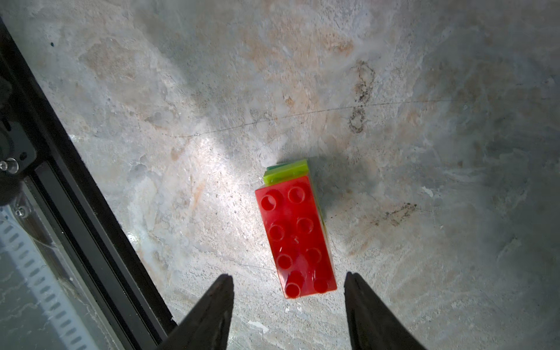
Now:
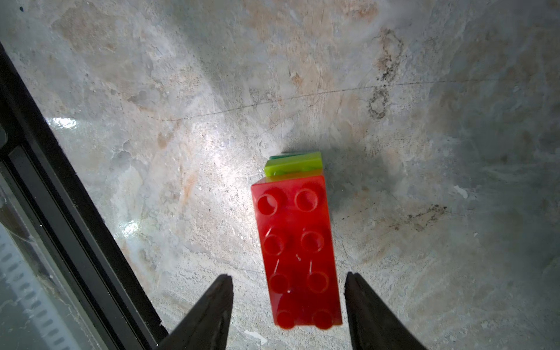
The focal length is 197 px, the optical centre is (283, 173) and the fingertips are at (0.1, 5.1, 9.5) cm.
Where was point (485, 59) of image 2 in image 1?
[439, 84]
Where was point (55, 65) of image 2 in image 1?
[81, 91]
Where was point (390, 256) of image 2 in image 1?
[372, 248]
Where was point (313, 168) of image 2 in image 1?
[301, 172]
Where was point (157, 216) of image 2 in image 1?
[169, 221]
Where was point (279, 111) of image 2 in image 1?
[275, 128]
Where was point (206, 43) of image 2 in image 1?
[213, 72]
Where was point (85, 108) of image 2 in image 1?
[106, 127]
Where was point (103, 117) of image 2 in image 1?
[123, 135]
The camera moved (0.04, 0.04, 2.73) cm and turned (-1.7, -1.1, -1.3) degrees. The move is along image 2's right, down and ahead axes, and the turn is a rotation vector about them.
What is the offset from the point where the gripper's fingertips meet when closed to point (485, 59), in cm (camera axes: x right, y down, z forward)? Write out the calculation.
Match in image 1: (439, 84)
Lens distortion: small
Corrected for the turn = (439, 84) rotated by (1.7, 1.1, 1.3) degrees = (450, 79)
Disparity in x = 450 − 485 = -35 px
Pixels from centre = 450 − 283 = 167 px
Depth = (focal length × move right − pixels from centre × move ahead) / disparity = (197 × 0.04 − 167 × 2.73) / (-35) = (7.88 − 455.91) / (-35) = -448.03 / (-35) = 12.8 cm
Right of the camera ≈ 13.2 cm
Down from the camera ≈ -6.9 cm
Offset = (right, down, depth) − fingertips = (13.2, -6.9, 12.8) − (0.1, 5.1, 9.5) = (13.1, -12.0, 3.3) cm
Between the fingers? no
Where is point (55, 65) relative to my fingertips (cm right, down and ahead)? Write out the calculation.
Match in image 1: (81, 91)
Lens distortion: small
Corrected for the turn = (81, 91) rotated by (1.7, 1.1, 1.3) degrees = (88, 81)
Disparity in x = 88 − 55 = 33 px
Pixels from centre = 88 − 283 = -195 px
Depth = (focal length × move right − pixels from centre × move ahead) / disparity = (197 × 0.04 − (-195) × 2.73) / 33 = (7.88 − (-532.35)) / 33 = 540.23 / 33 = 16.4 cm
Right of the camera ≈ -19.0 cm
Down from the camera ≈ -8.4 cm
Offset = (right, down, depth) − fingertips = (-19.0, -8.4, 16.4) − (0.1, 5.1, 9.5) = (-19.1, -13.5, 6.9) cm
Between the fingers? no
